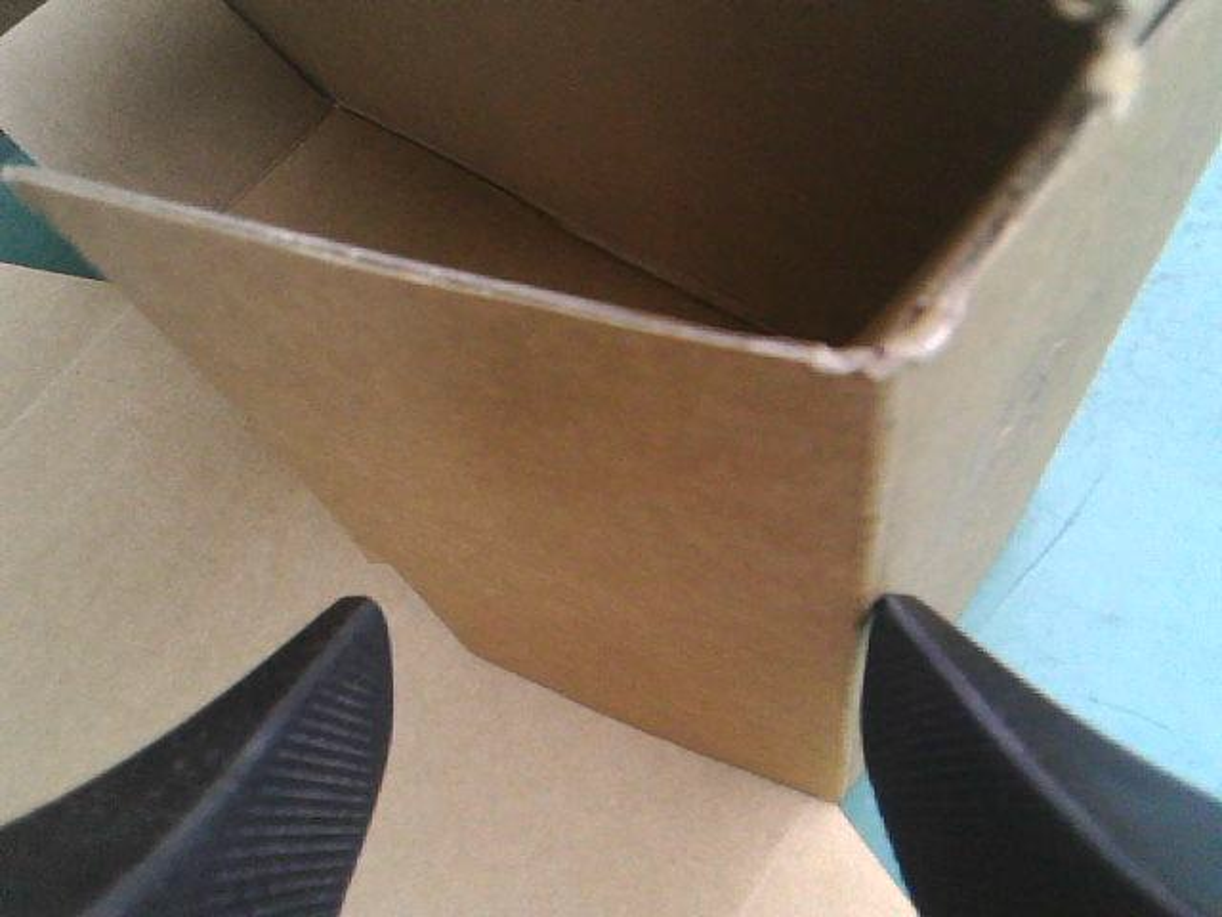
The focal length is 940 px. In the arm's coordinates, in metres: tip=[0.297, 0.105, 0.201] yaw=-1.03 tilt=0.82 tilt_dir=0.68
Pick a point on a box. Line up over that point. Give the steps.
Box: pixel (503, 228)
Where the gripper would land: (679, 766)
Gap right in the image ≈ -0.056 m
Gap up in the image ≈ 0.165 m
Image right, in the arm's axes = (cos(yaw), sin(yaw)) = (cos(-1.03), sin(-1.03)) = (0.515, -0.857)
Image up, in the arm's axes = (-sin(yaw), cos(yaw)) = (0.857, 0.515)
Move = gap right × image right + gap up × image up = -0.056 × (0.515, -0.857) + 0.165 × (0.857, 0.515) = (0.113, 0.133) m
Goal = tip + move = (0.297, 0.105) + (0.113, 0.133) = (0.410, 0.238) m
Distance to move = √(0.113² + 0.133²) = 0.175 m
Lined up to begin with (within 0.02 m)? 0.175 ≥ 0.02, so no
